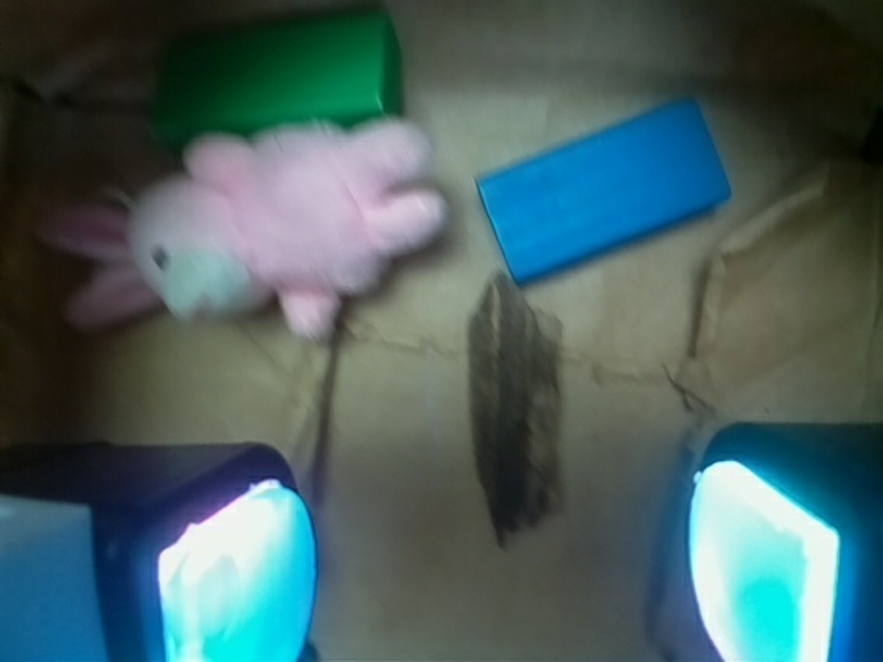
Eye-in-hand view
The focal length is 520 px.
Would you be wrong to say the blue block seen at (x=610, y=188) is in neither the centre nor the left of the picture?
no
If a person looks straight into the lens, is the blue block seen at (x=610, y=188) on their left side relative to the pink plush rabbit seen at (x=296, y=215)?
yes
